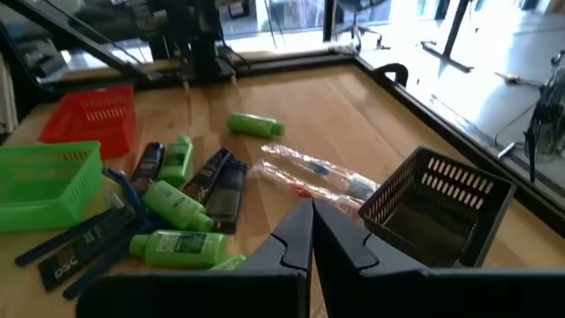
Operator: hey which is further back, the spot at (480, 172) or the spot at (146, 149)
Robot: The spot at (146, 149)
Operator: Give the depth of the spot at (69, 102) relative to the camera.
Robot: Approximately 19.4 in
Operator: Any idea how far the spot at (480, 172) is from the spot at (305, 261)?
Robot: Approximately 13.9 in
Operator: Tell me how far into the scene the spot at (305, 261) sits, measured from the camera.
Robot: Approximately 2.4 in
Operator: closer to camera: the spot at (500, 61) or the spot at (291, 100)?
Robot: The spot at (291, 100)
